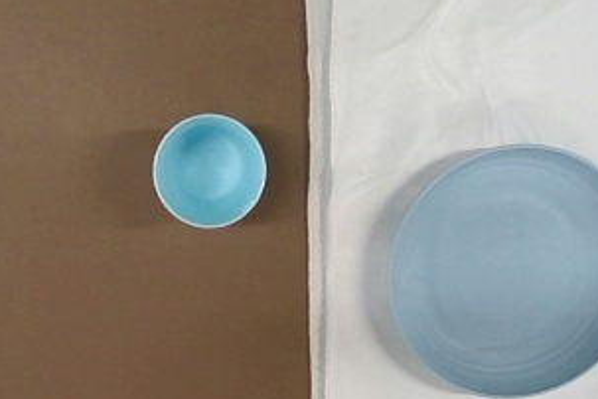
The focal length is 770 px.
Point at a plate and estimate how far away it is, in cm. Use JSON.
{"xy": [518, 249], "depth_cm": 59.5}
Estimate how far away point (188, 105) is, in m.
0.590
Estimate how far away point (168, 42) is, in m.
0.582
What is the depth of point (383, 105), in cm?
58.3
